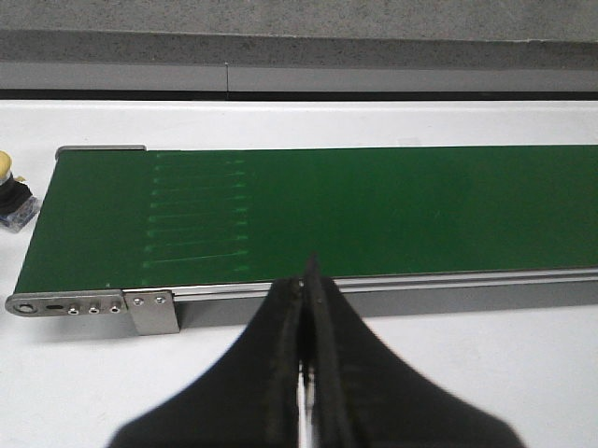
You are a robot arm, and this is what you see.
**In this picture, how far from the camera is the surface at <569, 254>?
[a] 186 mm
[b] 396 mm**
[b]

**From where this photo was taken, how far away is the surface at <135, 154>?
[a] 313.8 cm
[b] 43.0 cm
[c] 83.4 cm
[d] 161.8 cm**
[b]

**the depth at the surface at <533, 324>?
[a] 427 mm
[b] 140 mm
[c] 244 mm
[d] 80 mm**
[a]

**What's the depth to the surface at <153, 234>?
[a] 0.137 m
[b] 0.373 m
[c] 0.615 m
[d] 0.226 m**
[b]

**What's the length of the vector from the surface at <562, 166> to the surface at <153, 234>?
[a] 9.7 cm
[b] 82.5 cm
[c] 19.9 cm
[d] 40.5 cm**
[d]

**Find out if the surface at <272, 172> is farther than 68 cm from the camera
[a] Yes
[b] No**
[b]

